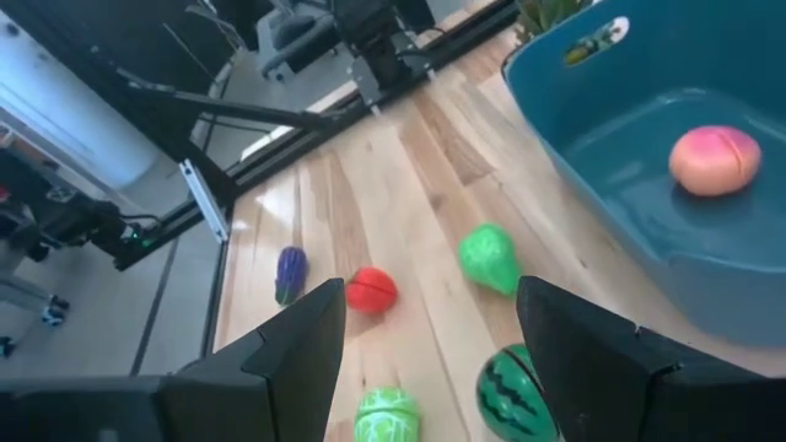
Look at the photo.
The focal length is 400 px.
Input: To open up the sideways distance to the teal tupperware, should the arm shift left or right as seen by the wrist camera?
1: left 2: right
Output: 1
Input: Of the two upright gridlines in a rule-of-thirds overlay, which one, right or left, is closer to the peach?
1: right 2: left
Output: 1
Input: Would the peach survive a crop that discards everything to the right of the gripper?
1: no 2: yes
Output: 1
Input: With pixel x growing to the right, is the gripper's x-coordinate smaller or larger than the teal tupperware's in the camera image?
1: smaller 2: larger
Output: 1
